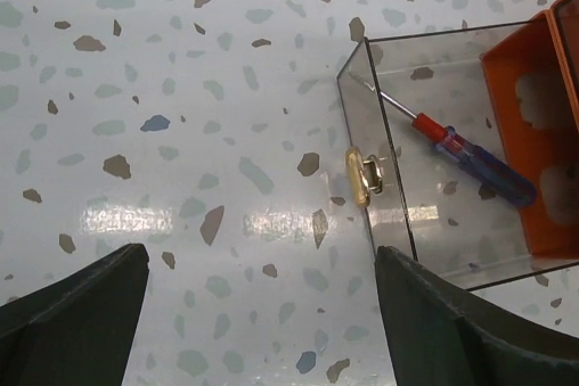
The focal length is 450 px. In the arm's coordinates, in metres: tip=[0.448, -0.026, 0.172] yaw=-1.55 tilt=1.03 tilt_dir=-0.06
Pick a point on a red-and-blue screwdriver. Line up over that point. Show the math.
Red-and-blue screwdriver: at (466, 155)
Going straight down, the gripper lands at: (239, 261)
Offset right in the image ≈ 0.159 m
Offset up in the image ≈ 0.075 m
Image right, in the arm's axes = (cos(yaw), sin(yaw)) = (cos(-1.55), sin(-1.55)) = (0.021, -1.000)
Image up, in the arm's axes = (-sin(yaw), cos(yaw)) = (1.000, 0.021)
Move = offset right · image right + offset up · image up = 0.159 · (0.021, -1.000) + 0.075 · (1.000, 0.021) = (0.078, -0.157) m
Target = tip + move = (0.448, -0.026) + (0.078, -0.157) = (0.526, -0.183) m
Distance to move = √(0.078² + (-0.157)²) = 0.175 m
Lined up to begin with (within 0.02 m)? 0.175 ≥ 0.02, so no
